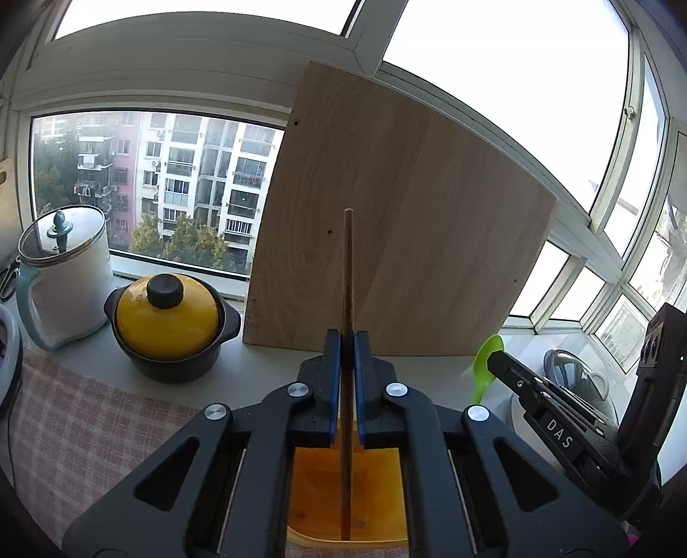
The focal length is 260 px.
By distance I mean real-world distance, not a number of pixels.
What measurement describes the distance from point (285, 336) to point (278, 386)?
0.273 feet

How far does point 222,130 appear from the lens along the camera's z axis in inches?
13.28

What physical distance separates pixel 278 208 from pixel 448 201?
0.240 meters

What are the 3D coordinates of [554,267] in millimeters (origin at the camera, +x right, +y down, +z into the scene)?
(713, -12, 695)

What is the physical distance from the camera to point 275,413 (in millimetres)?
65

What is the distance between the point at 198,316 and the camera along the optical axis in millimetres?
286

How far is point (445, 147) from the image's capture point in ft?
1.047

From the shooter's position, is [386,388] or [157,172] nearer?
[386,388]

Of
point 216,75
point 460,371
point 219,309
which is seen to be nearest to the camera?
point 216,75

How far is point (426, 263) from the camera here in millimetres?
399

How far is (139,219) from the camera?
374mm

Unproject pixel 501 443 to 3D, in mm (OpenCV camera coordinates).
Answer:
(42, 47, 51)

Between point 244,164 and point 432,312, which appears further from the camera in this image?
point 432,312

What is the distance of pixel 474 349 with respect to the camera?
551 millimetres

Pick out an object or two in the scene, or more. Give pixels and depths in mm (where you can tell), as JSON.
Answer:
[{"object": "checked cloth", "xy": [86, 429]}, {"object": "large wooden board", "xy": [399, 223], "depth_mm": 357}, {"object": "yellow-lidded black pot", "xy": [168, 322], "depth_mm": 253}, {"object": "white kettle", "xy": [65, 279]}, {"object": "orange plastic container", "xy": [309, 485]}, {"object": "thin wooden chopstick", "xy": [348, 275]}]

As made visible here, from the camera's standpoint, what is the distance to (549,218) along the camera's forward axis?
431 mm

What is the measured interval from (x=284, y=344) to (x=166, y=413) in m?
0.219

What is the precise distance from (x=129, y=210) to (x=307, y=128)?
370mm
